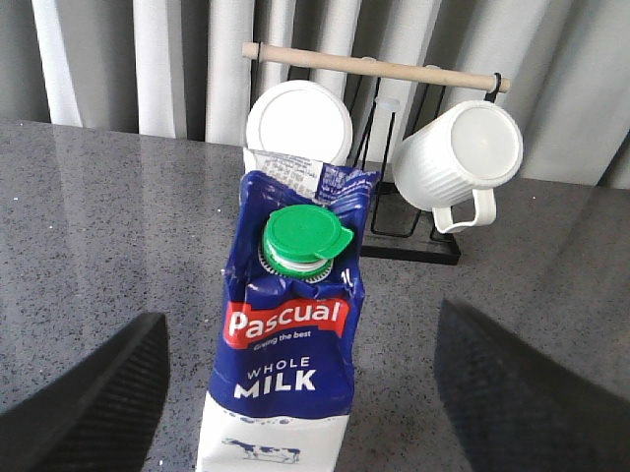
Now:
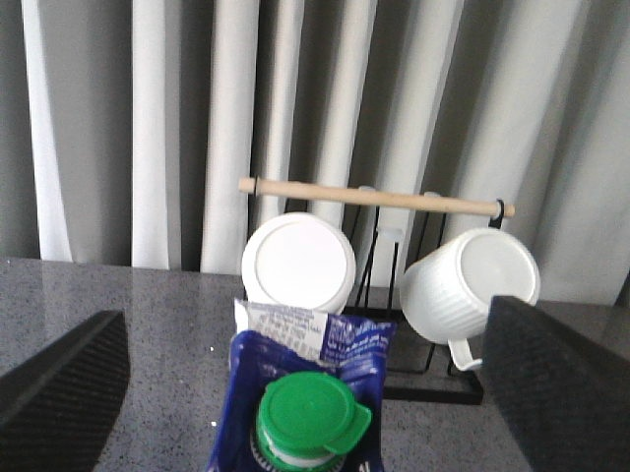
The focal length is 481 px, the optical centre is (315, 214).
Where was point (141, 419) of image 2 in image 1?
[159, 264]
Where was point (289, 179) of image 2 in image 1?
[293, 47]
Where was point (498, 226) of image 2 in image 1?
[493, 100]
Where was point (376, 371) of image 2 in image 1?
[360, 206]
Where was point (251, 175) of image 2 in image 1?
[254, 41]
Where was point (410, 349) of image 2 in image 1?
[399, 218]
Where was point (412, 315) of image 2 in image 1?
[402, 183]
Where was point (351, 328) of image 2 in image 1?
[343, 176]
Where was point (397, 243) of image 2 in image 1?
[393, 113]
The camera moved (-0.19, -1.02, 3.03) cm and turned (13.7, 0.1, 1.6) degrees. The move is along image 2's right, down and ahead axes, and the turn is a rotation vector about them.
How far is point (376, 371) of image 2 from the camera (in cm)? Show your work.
Same point in image 1: (360, 206)
Lens distortion: small
With the camera's turn undone = (360, 206) rotated by (-13.7, -0.1, -1.6) degrees = (362, 321)
Disparity in y = 321 − 371 = -50 px
Pixels from centre = 321 − 214 = 107 px
Depth = (focal length × move down − pixels from centre × move ahead) ÷ disparity = (481 × (-1.02) − 107 × 3.03) ÷ (-50) = (-490.62 − 324.21) ÷ (-50) = -814.83 ÷ (-50) = 16.3 cm
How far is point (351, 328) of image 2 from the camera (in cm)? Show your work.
Same point in image 1: (343, 176)
Lens distortion: small
With the camera's turn undone = (343, 176) rotated by (-13.7, -0.1, -1.6) degrees = (343, 291)
Disparity in y = 291 − 328 = -37 px
Pixels from centre = 291 − 214 = 77 px
Depth = (focal length × move down − pixels from centre × move ahead) ÷ disparity = (481 × (-1.02) − 77 × 3.03) ÷ (-37) = (-490.62 − 233.31) ÷ (-37) = -723.93 ÷ (-37) = 19.6 cm
